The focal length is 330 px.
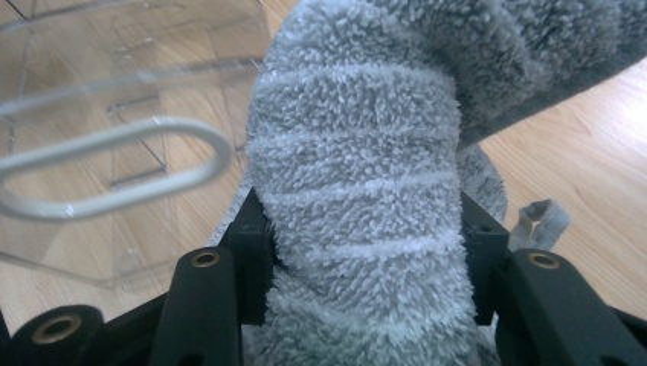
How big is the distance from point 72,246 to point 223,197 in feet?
0.354

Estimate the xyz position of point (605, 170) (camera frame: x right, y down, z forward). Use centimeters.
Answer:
(19.8, -0.9, 23.1)

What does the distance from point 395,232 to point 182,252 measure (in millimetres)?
191

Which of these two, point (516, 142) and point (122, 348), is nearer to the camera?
point (122, 348)

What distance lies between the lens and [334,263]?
2.74 inches

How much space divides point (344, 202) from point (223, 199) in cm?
18.5

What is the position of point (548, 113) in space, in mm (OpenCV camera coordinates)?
(176, -54, 256)

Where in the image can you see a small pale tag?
(539,221)

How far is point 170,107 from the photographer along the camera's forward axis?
0.283 metres

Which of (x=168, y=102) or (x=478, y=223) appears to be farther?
(x=168, y=102)

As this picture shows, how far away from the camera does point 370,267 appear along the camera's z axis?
0.068m

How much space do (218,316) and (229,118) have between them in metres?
0.240

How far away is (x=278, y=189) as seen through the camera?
74 millimetres

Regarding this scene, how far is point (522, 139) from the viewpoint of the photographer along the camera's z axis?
0.247 metres

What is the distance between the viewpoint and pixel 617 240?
20.7cm

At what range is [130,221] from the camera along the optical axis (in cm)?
23.4

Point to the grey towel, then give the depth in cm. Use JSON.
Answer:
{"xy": [359, 189], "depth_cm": 6.9}

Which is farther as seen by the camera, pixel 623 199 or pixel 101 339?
pixel 623 199

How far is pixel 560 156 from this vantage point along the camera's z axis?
238 mm
